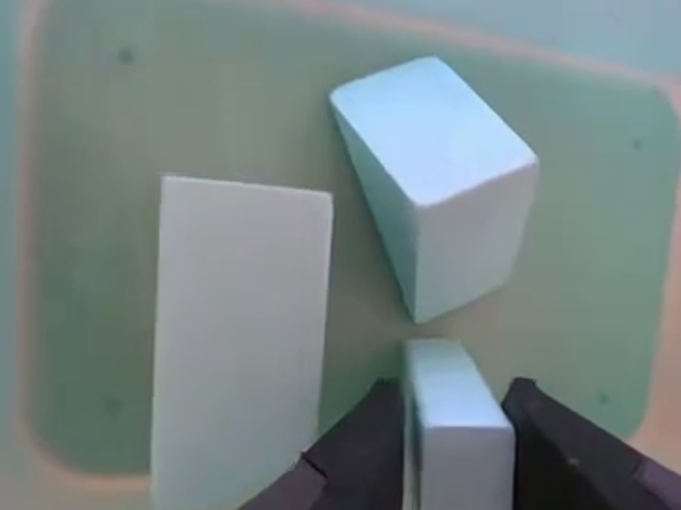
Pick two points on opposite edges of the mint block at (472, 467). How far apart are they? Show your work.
Real size ~ 1.4 cm
Endpoints: (417, 471), (513, 465)
Size in the image = sqrt((513 - 417)**2 + (471 - 465)**2) = 96 px
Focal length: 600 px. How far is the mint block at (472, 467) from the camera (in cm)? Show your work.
Depth = focal length * real size / size in the image = 600 * 1.4 / 96 = 8.8 cm
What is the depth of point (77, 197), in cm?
12.1
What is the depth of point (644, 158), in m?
0.177
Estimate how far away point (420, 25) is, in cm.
14.4
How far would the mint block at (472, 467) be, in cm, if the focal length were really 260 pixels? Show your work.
Depth = focal length * real size / size in the image = 260 * 1.4 / 96 = 3.8 cm
